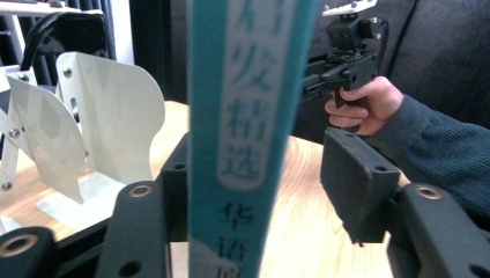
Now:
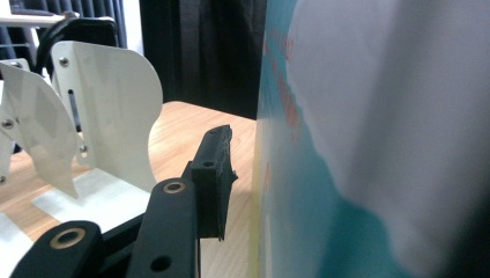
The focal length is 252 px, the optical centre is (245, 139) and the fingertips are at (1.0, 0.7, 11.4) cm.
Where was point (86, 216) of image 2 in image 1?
[88, 218]
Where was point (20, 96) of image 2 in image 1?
[26, 107]
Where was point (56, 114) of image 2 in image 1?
[59, 122]
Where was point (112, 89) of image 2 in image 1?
[112, 97]
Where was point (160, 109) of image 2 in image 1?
[162, 121]
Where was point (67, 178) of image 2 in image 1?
[70, 183]
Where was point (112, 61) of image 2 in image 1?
[113, 72]
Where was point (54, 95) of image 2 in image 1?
[59, 105]
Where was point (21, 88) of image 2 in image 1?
[27, 99]
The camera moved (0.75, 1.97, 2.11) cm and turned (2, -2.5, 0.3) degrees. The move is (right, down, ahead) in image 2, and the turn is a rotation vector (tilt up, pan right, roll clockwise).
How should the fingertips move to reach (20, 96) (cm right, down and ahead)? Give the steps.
In image 1: (26, 107)
Lens distortion: small
With the camera's turn undone = (26, 107) rotated by (-2, 2.5, -0.3) degrees = (45, 118)
Shift in x = 45 - 20 = 25 px
Pixels from centre = 45 - 245 = -200 px
Depth = (focal length * move right - pixels from centre * move ahead) / shift = (252 * 0.75 - (-200) * 2.11) / 25 = (189 - (-422)) / 25 = 611 / 25 = 24.4 cm
Right of the camera ≈ -22.0 cm
Down from the camera ≈ -4.2 cm
Offset = (right, down, depth) - fingertips = (-22.0, -4.2, 24.4) - (1.0, 0.7, 11.4) = (-23.0, -4.9, 13.0) cm
Between the fingers? no
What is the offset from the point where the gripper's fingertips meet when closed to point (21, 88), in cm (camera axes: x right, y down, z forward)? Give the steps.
In image 1: (27, 99)
Lens distortion: small
With the camera's turn undone = (27, 99) rotated by (-2, 2.5, -0.3) degrees = (46, 110)
Shift in x = 46 - 21 = 25 px
Pixels from centre = 46 - 245 = -199 px
Depth = (focal length * move right - pixels from centre * move ahead) / shift = (252 * 0.75 - (-199) * 2.11) / 25 = (189 - (-419.89)) / 25 = 608.89 / 25 = 24.4 cm
Right of the camera ≈ -21.9 cm
Down from the camera ≈ -5.0 cm
Offset = (right, down, depth) - fingertips = (-21.9, -5.0, 24.4) - (1.0, 0.7, 11.4) = (-22.9, -5.7, 13.0) cm
Between the fingers? no
